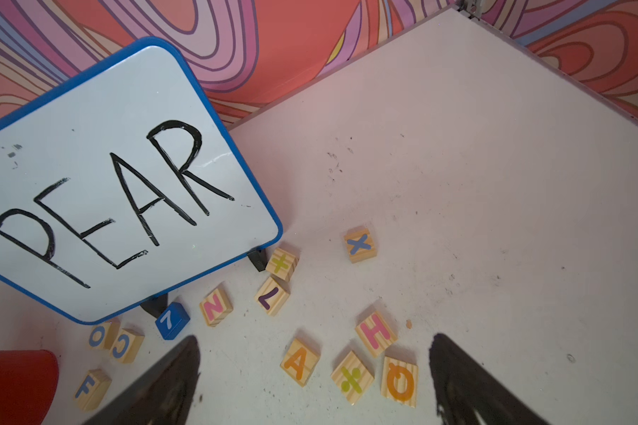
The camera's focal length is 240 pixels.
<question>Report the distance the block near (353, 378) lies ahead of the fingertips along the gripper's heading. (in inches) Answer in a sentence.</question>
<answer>Projected onto the approach axis, the distance from the fingertips to the block near (353, 378) comes to 3.0 in.</answer>
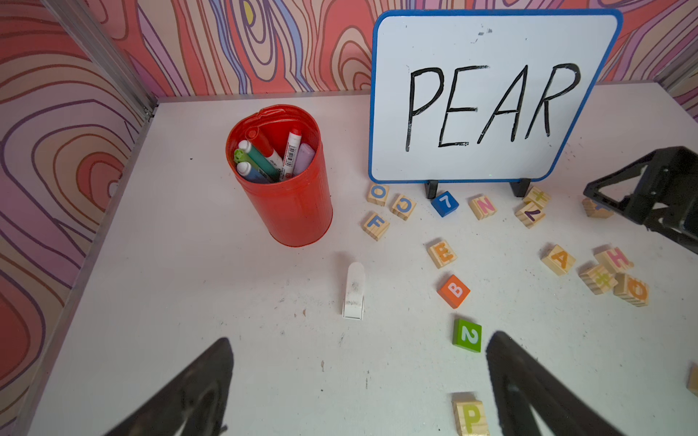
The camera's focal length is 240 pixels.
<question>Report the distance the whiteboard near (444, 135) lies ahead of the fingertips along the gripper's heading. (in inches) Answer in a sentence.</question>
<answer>Projected onto the approach axis, the distance from the fingertips to the whiteboard near (444, 135) comes to 12.2 in.</answer>
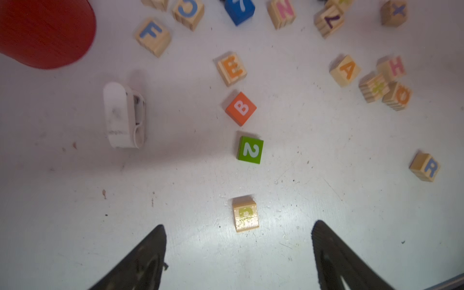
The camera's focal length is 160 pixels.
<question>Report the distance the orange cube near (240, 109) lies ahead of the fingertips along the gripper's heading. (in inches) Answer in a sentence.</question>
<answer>Projected onto the approach axis, the distance from the fingertips to the orange cube near (240, 109) comes to 5.6 in.</answer>
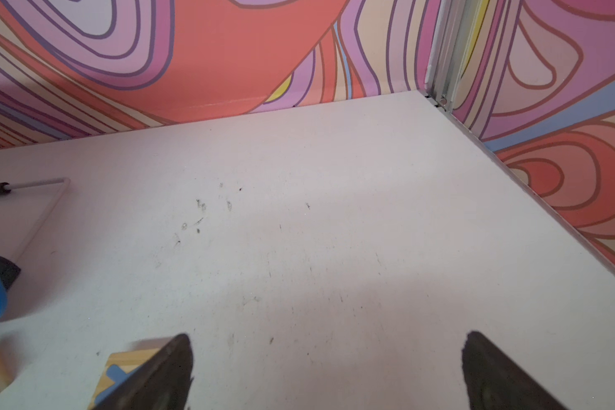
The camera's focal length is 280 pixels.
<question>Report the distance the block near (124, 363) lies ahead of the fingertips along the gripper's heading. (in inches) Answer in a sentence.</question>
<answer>Projected onto the approach axis, the distance from the fingertips to the block near (124, 363) comes to 1.5 in.</answer>
